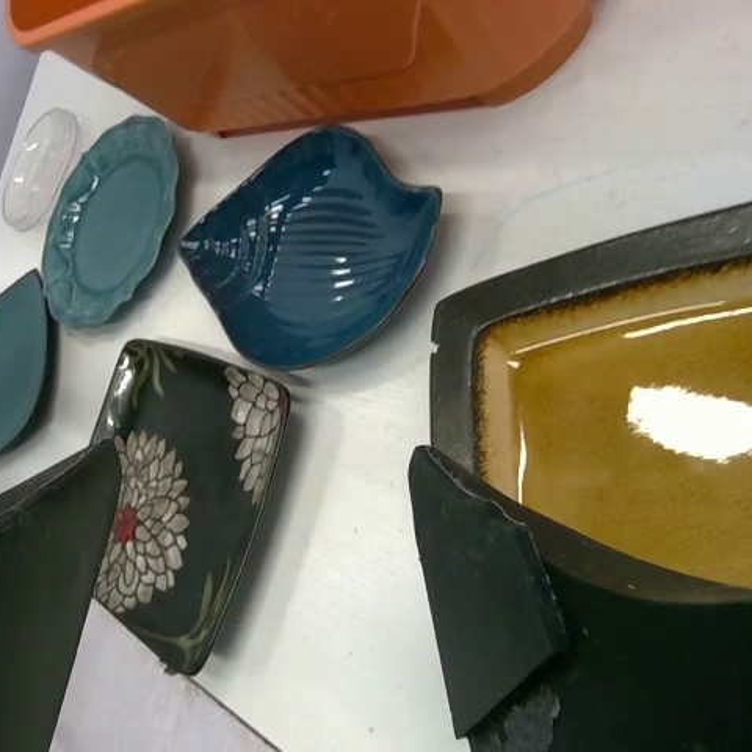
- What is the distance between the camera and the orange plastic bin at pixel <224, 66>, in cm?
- 37.5 cm.
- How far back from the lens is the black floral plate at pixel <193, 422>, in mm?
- 446 mm.
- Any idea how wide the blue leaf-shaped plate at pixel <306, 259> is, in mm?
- 145 mm.
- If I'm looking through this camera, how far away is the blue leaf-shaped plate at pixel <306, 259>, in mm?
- 409 mm.
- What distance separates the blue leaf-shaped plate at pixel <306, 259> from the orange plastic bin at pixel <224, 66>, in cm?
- 12.8 cm.
